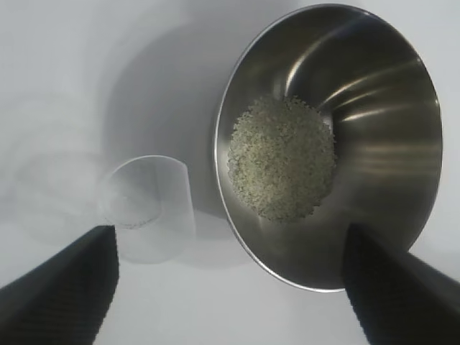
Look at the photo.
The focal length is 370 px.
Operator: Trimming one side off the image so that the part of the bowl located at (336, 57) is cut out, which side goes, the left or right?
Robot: right
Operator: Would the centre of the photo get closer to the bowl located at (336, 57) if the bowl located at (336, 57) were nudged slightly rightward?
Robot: no
